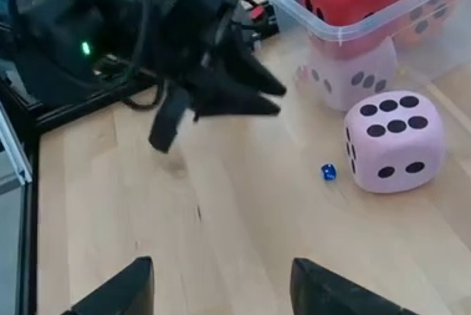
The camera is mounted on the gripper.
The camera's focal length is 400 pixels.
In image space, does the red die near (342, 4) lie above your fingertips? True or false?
True.
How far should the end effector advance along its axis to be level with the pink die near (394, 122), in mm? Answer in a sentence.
The forward distance from the fingertips along the gripper's axis to the pink die near (394, 122) is 302 mm.
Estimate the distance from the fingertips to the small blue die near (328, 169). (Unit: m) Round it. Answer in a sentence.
The small blue die near (328, 169) is located 0.40 m from the end effector's fingertips.
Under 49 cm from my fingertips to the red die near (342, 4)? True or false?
True.
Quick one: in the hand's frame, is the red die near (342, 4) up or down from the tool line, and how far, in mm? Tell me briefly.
Move the gripper 104 mm up.
